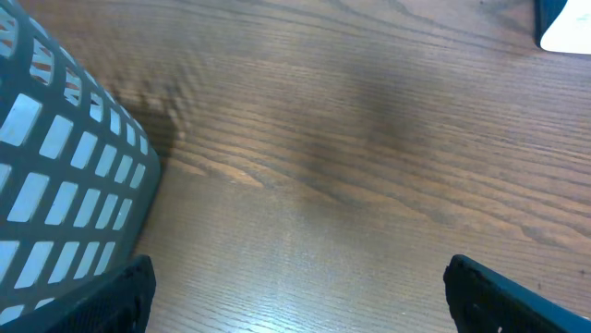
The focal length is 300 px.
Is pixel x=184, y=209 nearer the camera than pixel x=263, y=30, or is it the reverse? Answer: Pixel x=184, y=209
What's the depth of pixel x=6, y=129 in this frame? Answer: Around 14.0 cm
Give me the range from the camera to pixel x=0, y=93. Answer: Around 13.5 cm
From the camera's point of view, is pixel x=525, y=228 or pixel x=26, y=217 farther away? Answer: Pixel x=525, y=228
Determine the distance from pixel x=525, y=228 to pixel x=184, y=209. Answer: Around 32.3 cm
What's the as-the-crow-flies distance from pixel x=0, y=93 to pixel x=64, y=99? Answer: Around 3.4 cm
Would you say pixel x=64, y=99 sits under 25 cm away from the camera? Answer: Yes
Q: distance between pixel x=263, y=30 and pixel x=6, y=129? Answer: Around 28.0 cm
